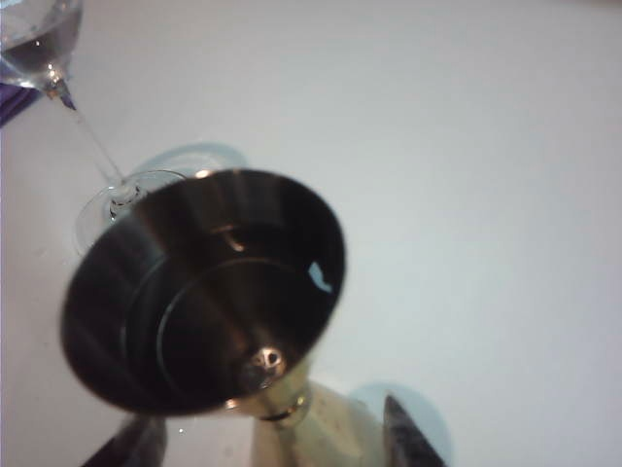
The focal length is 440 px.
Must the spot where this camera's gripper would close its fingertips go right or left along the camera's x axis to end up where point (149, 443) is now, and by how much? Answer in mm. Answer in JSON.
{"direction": "left", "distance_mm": 23}

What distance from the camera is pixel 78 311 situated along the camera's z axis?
65 millimetres

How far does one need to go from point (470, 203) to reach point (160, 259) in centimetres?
19.3

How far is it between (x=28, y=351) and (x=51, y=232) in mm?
81

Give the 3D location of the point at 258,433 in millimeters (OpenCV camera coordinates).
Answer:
(-23, 79, 173)

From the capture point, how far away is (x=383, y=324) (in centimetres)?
19.7

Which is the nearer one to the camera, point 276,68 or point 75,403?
point 75,403

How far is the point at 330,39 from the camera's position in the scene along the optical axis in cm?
37.8

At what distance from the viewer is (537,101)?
0.938 ft

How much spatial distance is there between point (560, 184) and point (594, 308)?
7.7 cm

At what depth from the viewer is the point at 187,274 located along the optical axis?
8.3 cm

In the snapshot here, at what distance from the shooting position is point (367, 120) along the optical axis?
29.7cm

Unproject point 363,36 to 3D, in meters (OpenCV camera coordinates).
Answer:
(0.040, -0.164, 0.373)

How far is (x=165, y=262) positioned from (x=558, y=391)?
0.519ft

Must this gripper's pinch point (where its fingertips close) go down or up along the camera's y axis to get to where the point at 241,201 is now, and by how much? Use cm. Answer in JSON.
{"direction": "up", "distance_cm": 4.3}

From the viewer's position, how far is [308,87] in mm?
333

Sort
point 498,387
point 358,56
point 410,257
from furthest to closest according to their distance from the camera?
1. point 358,56
2. point 410,257
3. point 498,387

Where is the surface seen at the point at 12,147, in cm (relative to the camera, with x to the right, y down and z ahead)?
(-23.0, -6.4, 33.4)

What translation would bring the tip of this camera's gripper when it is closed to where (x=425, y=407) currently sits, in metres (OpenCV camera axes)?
(0.051, 0.030, 0.076)

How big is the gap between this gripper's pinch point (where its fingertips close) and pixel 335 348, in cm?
9.9

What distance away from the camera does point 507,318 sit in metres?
0.19

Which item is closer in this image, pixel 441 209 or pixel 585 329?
pixel 585 329

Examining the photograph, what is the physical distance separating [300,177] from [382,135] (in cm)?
6.1

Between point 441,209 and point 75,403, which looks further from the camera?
point 441,209

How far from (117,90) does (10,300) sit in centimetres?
20.3

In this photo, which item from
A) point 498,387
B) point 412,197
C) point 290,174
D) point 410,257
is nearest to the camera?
point 498,387

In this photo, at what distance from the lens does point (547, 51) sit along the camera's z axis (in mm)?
322
